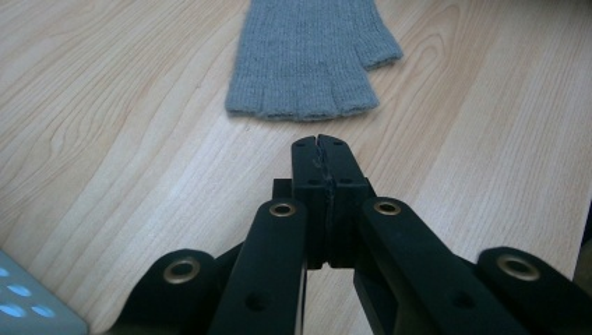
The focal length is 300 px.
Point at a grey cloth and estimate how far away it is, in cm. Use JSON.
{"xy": [312, 43], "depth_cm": 20.3}
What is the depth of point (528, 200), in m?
0.17
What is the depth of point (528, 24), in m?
0.22
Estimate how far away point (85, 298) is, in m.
0.15
